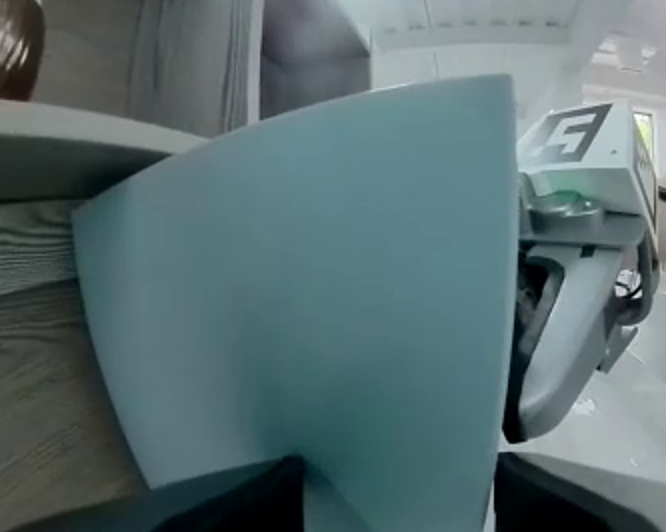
nearer item, point x=567, y=187 vs the blue panel at x=321, y=323 ... the blue panel at x=321, y=323
nearer item, point x=163, y=155 vs point x=345, y=239 ... point x=345, y=239
nearer item, point x=395, y=283 vs point x=501, y=49 ... point x=395, y=283
nearer item, point x=261, y=99 vs point x=647, y=181 ... point x=647, y=181
range point x=501, y=49 to point x=163, y=155 ... 3567mm
distance between the blue panel at x=321, y=323 and point x=567, y=187 ... 150mm
